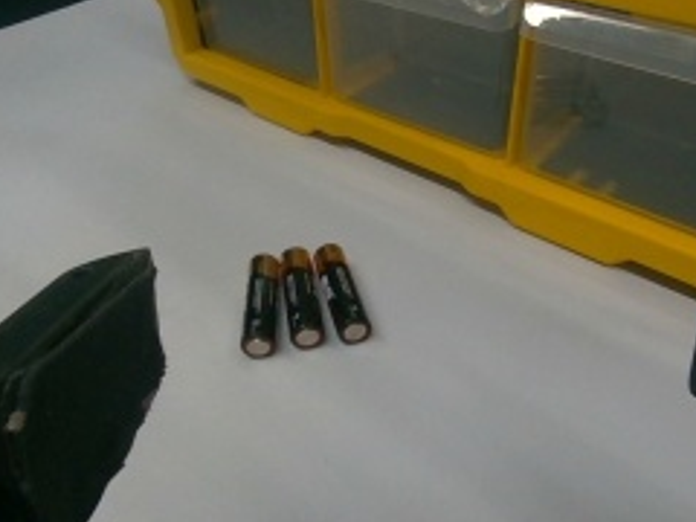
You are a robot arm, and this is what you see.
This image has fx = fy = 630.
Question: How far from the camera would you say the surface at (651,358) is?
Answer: About 0.241 m.

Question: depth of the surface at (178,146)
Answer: About 0.384 m.

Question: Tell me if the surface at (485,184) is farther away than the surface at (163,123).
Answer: No.

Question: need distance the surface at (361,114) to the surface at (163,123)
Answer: About 0.137 m.

